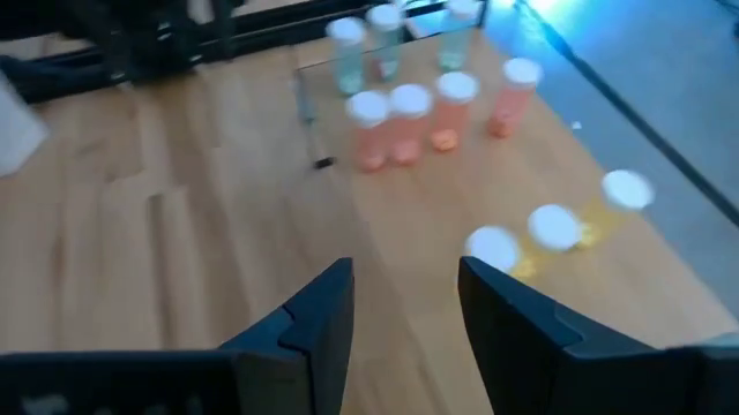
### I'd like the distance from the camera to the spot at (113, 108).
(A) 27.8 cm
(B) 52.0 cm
(B)

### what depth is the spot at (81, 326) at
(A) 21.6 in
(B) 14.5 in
(B)

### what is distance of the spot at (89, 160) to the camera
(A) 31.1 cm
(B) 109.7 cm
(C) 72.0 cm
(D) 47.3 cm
(D)

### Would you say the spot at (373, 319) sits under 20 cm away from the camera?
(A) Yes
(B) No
(B)

